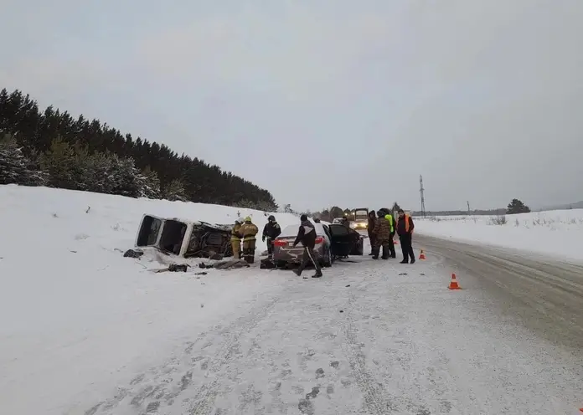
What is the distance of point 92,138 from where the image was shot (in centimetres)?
4388

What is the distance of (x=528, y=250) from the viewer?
14422 millimetres

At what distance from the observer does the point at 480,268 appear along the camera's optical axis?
9.71 metres

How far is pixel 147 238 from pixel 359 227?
21070mm

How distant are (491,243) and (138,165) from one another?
147 feet

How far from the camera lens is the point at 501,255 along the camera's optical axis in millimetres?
12656

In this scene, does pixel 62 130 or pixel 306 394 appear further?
pixel 62 130

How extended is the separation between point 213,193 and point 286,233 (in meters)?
55.6

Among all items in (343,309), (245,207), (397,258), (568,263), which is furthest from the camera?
(245,207)

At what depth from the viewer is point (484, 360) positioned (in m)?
3.59

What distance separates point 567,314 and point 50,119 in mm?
49913

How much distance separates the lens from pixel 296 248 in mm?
10562

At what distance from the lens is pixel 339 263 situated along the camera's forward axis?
12320mm

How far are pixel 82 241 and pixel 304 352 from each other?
32.3 feet

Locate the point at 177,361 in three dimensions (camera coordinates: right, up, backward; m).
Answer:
(-1.31, -1.79, -3.89)

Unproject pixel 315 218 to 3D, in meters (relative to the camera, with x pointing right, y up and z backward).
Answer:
(0.83, -0.40, -11.75)

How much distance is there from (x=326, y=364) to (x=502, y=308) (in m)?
3.66

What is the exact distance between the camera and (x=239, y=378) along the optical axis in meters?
3.39

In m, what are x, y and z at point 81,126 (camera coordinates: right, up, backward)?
(-29.47, 11.35, -47.19)

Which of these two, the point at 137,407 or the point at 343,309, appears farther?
the point at 343,309

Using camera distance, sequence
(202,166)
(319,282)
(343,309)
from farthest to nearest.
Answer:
(202,166) → (319,282) → (343,309)

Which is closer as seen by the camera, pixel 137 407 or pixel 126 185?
pixel 137 407

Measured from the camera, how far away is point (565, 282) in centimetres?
743
